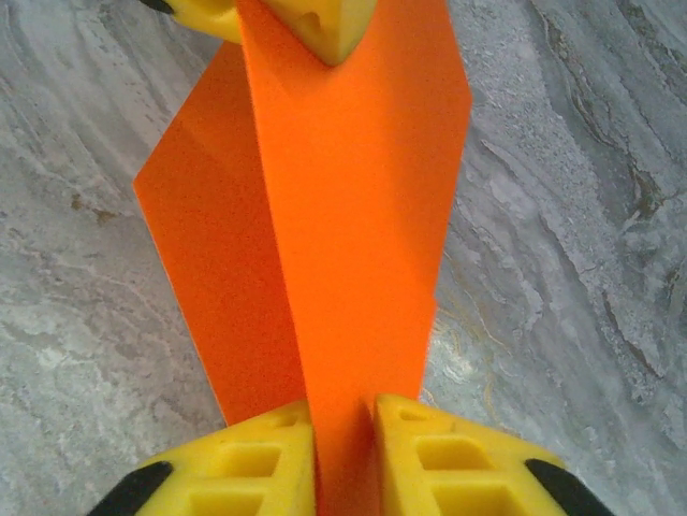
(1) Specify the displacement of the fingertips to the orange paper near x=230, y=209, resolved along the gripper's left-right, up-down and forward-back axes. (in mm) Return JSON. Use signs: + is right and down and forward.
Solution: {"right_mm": -34, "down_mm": -33, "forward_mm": 47}
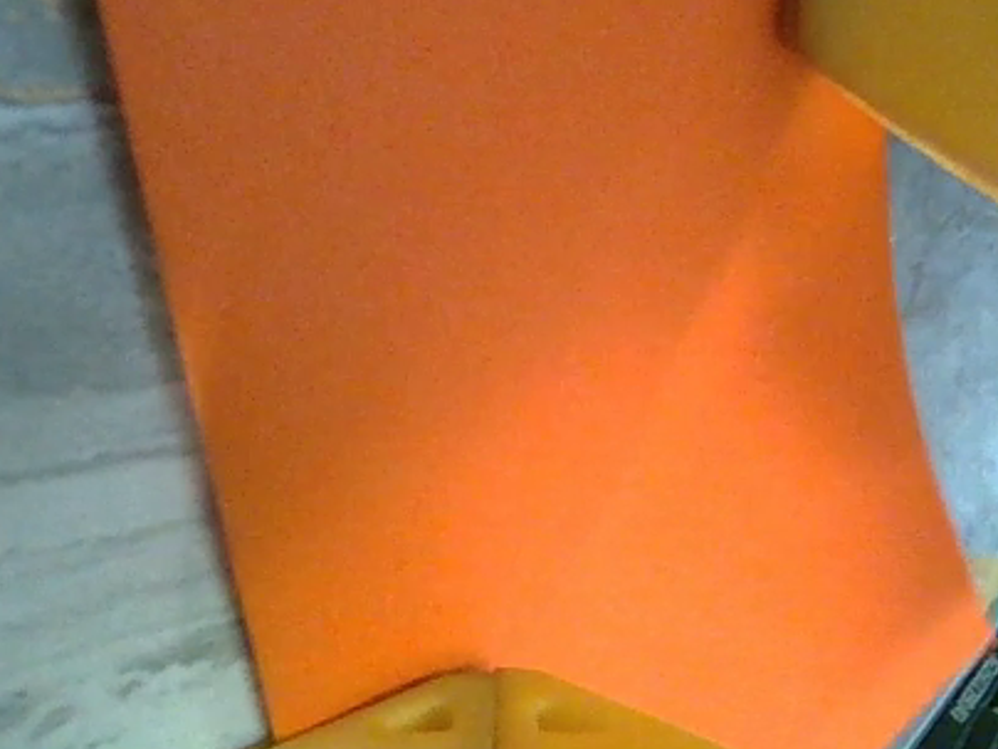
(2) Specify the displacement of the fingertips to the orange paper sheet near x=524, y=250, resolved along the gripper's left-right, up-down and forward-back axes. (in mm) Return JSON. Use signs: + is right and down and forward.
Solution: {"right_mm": 3, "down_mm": -46, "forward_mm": 5}
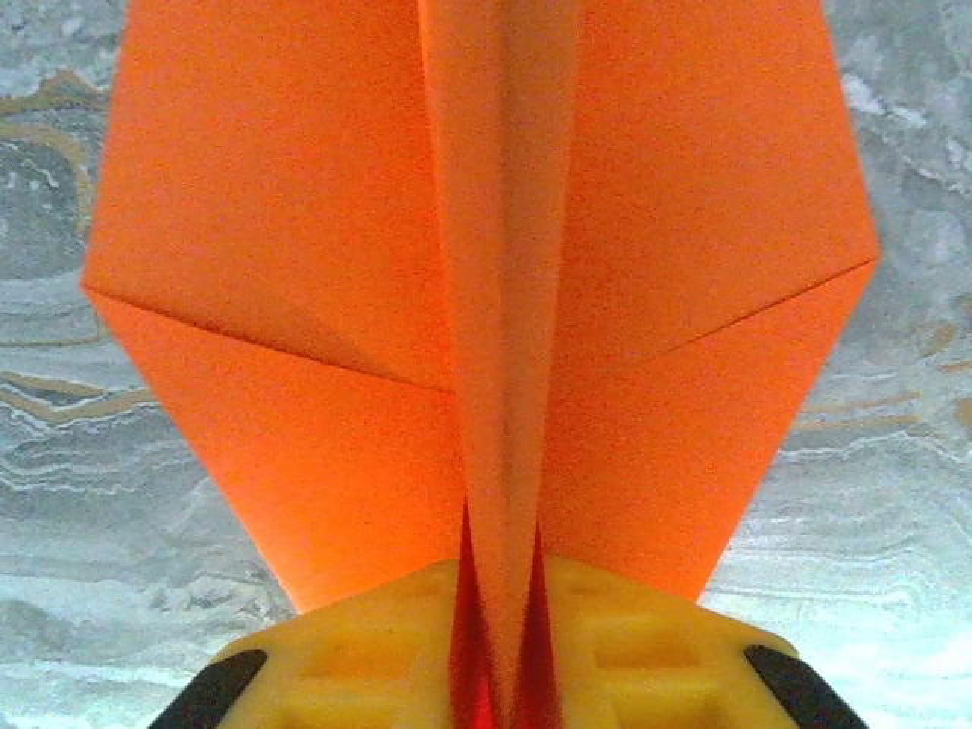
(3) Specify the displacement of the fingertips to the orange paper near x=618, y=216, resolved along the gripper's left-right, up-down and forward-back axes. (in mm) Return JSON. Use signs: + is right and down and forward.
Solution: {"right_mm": 15, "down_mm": -56, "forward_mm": 11}
